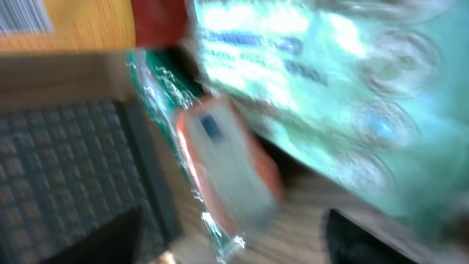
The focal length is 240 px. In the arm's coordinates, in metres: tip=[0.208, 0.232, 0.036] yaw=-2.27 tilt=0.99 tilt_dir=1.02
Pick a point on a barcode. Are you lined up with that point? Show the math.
Barcode: pixel (25, 18)
Spot straight below the gripper: (231, 218)
Error right in the image ≈ -0.102 m
Error up in the image ≈ 0.066 m
Image right, in the arm's axes = (cos(yaw), sin(yaw)) = (cos(-2.27), sin(-2.27)) = (-0.644, -0.765)
Image up, in the arm's axes = (-sin(yaw), cos(yaw)) = (0.765, -0.644)
Move = error right × image right + error up × image up = -0.102 × (-0.644, -0.765) + 0.066 × (0.765, -0.644) = (0.116, 0.036) m
Target = tip + move = (0.208, 0.232) + (0.116, 0.036) = (0.324, 0.268) m
Distance to move = √(0.116² + 0.036²) = 0.121 m
Lined up (within 0.02 m)? 0.121 ≥ 0.02, so no
